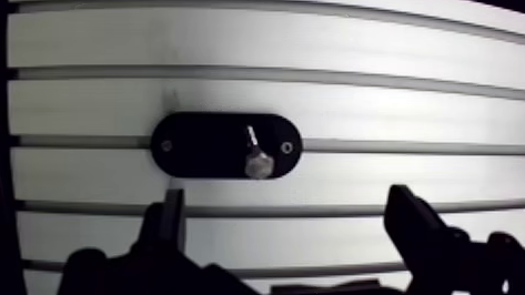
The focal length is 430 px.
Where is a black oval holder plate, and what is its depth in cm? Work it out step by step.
Pixel: (201, 149)
Opposite edges: (150, 144), (302, 147)
Size in the image = √((302 - 150)² + (147 - 144)²) = 152 px
Real size ≈ 10.4 cm
Distance from the camera = focal length · real size / size in the image = 430 · 10.4 / 152 = 29.4 cm
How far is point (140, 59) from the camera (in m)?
0.287
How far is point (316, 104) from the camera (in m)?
0.297
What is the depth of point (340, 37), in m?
0.289
